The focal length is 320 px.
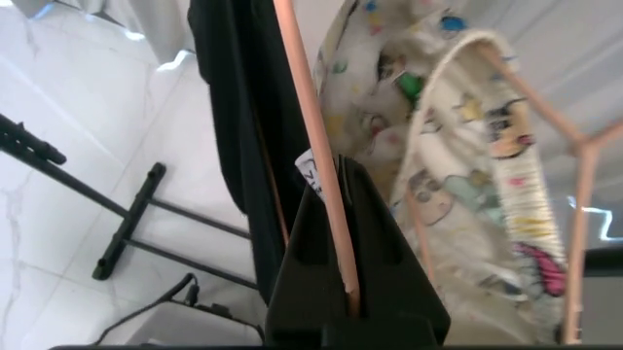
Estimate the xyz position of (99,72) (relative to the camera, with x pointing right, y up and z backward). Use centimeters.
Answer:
(-80.1, 39.7, -119.3)

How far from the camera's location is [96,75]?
1.19 metres

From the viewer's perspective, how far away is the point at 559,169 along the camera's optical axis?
42.45 inches

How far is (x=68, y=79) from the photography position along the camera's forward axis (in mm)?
1165

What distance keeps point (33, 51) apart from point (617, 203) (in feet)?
7.65

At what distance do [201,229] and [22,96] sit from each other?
0.81 m

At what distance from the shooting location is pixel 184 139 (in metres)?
1.17

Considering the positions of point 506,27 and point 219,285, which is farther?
point 219,285

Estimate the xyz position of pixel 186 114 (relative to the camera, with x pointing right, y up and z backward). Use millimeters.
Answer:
(-470, 237, -1204)

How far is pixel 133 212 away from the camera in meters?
1.04

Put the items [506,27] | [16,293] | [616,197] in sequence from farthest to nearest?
1. [616,197]
2. [16,293]
3. [506,27]

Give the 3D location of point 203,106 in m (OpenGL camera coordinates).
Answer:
(-0.411, 0.272, -1.229)

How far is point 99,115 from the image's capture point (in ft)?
3.76

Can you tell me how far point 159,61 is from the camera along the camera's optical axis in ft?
3.98

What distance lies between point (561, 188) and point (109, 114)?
168.9cm

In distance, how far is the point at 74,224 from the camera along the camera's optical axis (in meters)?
1.02

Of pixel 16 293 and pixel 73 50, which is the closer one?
pixel 16 293

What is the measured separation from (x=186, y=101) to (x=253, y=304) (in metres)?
0.79

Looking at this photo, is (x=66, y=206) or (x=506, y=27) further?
(x=66, y=206)

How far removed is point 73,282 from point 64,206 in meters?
0.25

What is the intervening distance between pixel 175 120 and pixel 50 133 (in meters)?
0.42

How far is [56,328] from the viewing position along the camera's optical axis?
0.93 meters

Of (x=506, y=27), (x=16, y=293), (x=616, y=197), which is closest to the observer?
(x=506, y=27)
